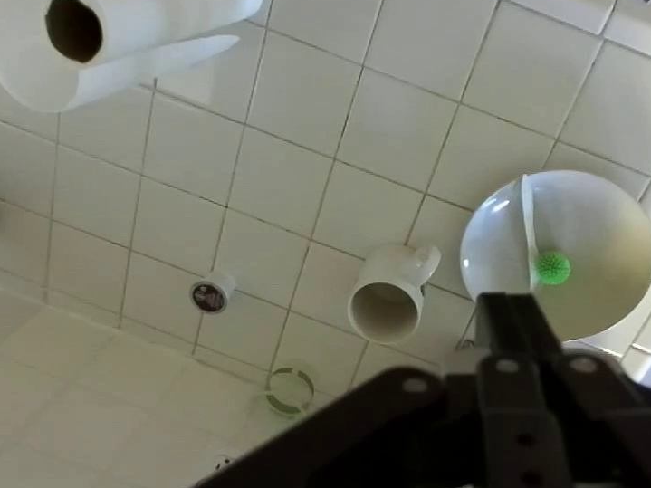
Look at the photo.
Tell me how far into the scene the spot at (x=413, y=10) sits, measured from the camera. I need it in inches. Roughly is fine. 27 inches
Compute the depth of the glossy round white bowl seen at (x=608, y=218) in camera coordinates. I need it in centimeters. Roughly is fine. 70 centimeters
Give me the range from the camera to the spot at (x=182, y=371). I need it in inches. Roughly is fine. 37 inches
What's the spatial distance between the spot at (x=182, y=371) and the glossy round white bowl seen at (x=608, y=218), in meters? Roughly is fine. 0.59 meters
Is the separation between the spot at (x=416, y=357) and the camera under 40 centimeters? No
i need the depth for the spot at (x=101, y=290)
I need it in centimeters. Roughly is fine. 95 centimeters
